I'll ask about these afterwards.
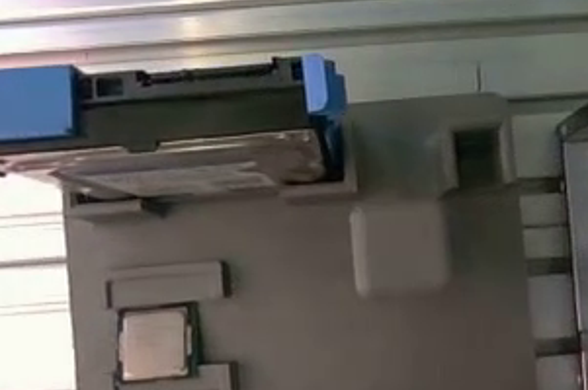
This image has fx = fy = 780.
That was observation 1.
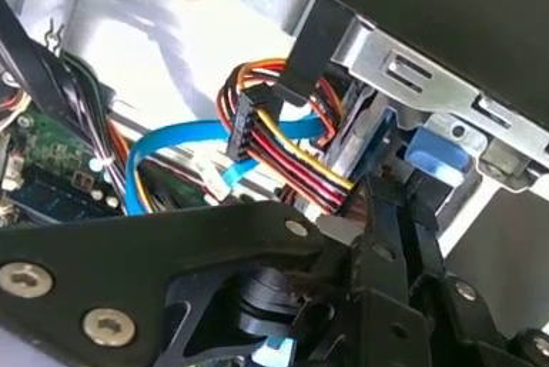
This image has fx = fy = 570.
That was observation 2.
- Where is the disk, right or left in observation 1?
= left
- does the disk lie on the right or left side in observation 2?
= right
